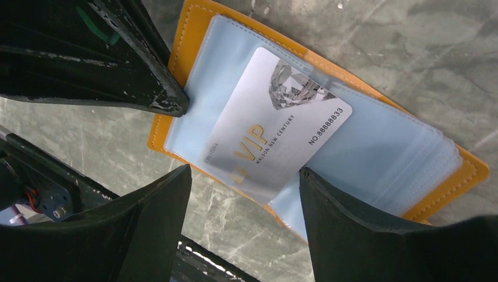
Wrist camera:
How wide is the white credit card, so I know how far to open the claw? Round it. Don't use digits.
five centimetres
